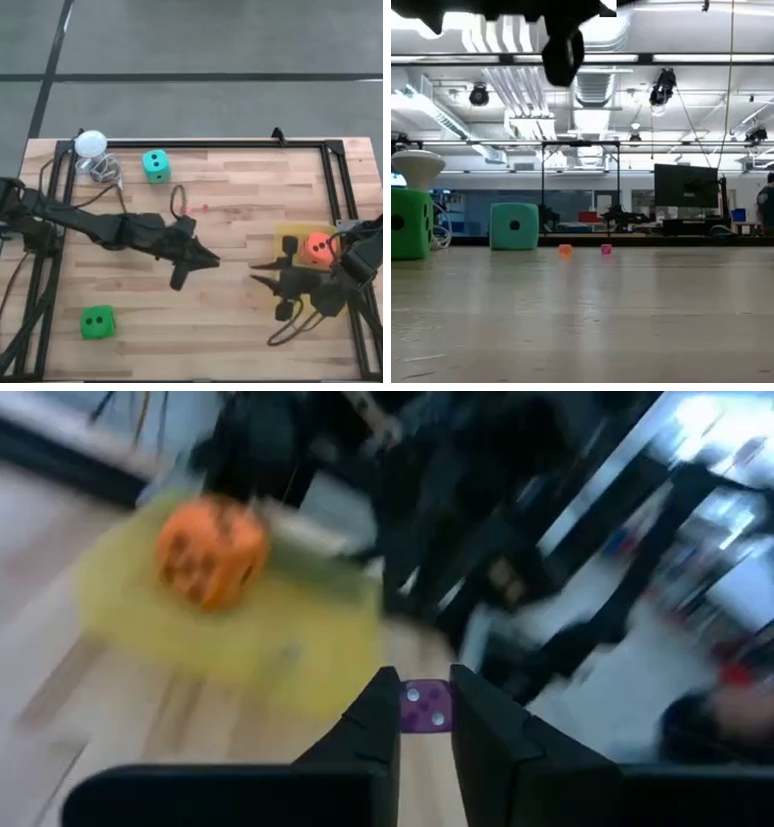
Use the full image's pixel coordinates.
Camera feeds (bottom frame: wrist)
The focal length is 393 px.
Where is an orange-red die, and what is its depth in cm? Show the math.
Location: (213, 549)
Endpoints: (168, 520), (256, 578)
Apparent size = √((256 - 168)² + (578 - 520)²) = 105 px
Real size ≈ 9.9 cm
Distance = focal length · real size / apparent size = 393 · 9.9 / 105 = 37.1 cm
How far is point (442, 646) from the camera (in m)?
0.605
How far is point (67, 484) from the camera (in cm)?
42.6
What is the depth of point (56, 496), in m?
0.410
